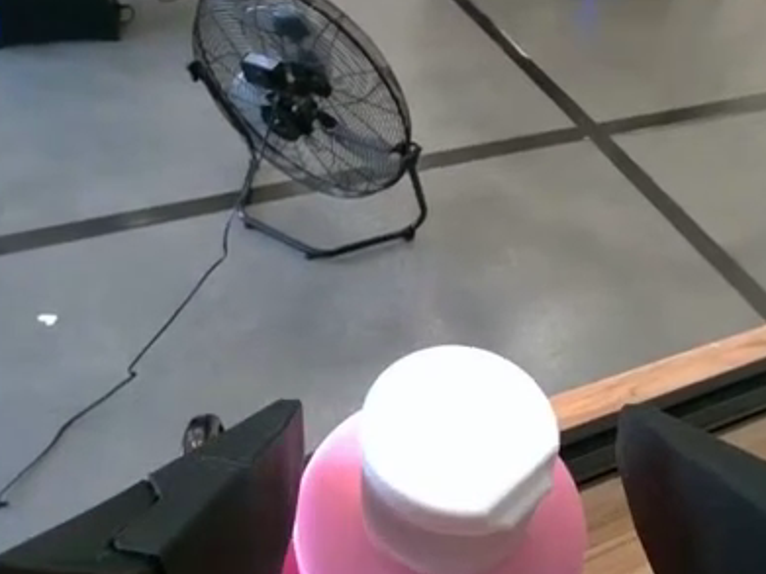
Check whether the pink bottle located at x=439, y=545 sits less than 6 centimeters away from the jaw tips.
Yes
